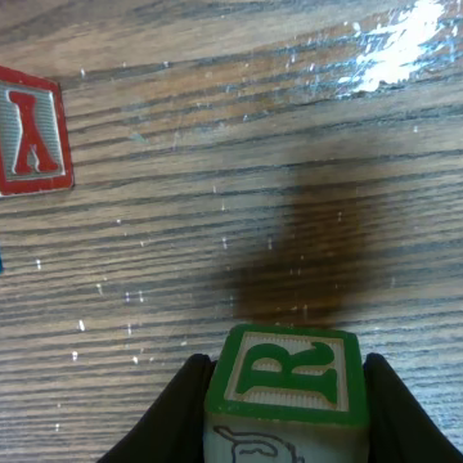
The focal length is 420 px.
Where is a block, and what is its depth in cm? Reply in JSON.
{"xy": [287, 407], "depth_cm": 7.4}
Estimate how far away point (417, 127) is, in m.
0.11
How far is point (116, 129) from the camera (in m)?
0.12
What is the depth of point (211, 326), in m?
0.12
